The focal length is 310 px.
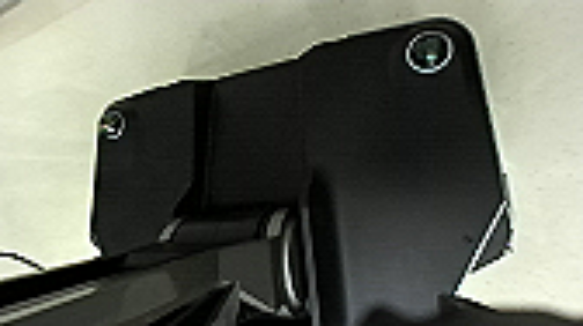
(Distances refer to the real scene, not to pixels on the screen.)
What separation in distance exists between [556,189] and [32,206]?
4.709 feet

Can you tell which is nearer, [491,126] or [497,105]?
[491,126]

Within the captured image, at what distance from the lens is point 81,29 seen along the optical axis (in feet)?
3.32

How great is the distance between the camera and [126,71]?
3.075 ft

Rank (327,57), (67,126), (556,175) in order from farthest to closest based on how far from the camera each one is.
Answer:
(67,126) > (556,175) > (327,57)

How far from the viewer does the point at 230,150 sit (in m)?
0.52

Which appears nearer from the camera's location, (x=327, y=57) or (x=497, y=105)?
(x=327, y=57)

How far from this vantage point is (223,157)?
1.712 ft

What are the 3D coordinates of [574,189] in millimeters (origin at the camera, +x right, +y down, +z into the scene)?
(508, 47, 561)

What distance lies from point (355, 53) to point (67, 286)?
1.302 ft

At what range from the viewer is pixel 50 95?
104.8 centimetres

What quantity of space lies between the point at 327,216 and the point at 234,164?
0.616 ft

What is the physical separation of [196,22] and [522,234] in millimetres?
911

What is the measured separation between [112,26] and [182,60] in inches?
11.74

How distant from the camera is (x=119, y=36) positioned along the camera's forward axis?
3.130 ft

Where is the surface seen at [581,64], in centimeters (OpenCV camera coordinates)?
(53.0, -18.1, 57.2)

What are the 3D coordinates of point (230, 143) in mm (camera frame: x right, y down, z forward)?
(-100, -32, 524)

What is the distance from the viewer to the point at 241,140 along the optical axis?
1.700 feet

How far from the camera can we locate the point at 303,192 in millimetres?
421

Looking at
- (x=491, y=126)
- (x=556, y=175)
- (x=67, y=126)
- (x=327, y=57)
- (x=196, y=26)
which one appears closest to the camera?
(x=491, y=126)

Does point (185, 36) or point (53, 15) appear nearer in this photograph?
point (185, 36)

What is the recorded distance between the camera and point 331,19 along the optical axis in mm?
743

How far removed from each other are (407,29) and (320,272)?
33.1cm
